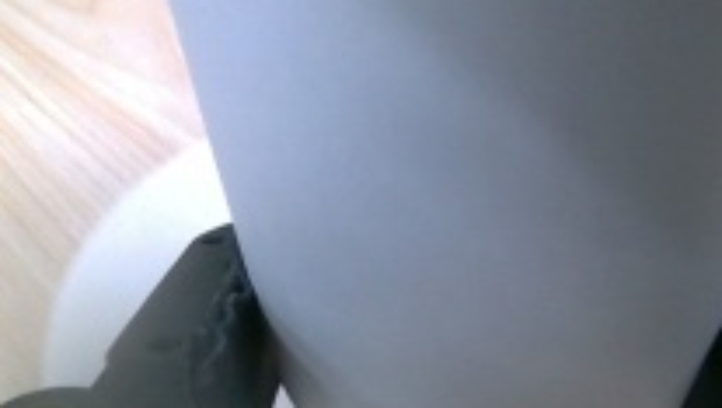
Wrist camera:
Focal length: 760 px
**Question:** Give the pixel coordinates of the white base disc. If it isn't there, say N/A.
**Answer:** x=127, y=284

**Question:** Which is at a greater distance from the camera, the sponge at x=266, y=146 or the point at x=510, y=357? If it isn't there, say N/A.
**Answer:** N/A

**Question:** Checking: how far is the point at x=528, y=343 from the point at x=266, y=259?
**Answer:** ~25mm

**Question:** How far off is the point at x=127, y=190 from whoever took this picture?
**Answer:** ~169mm

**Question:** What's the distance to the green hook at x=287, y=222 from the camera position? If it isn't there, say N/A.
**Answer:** N/A

